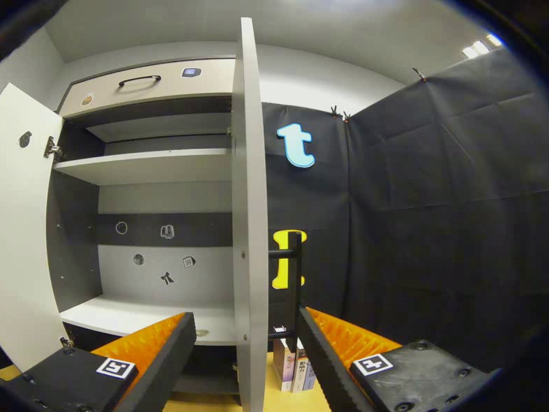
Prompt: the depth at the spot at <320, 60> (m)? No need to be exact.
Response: 1.51

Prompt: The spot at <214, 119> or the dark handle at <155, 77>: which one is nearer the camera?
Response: dark handle at <155, 77>

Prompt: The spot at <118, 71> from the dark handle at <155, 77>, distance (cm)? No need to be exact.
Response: 15

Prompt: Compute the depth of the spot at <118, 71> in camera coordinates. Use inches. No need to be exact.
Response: 16

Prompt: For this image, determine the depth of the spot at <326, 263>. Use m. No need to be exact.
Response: 1.06

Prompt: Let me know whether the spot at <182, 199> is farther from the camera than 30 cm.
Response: yes

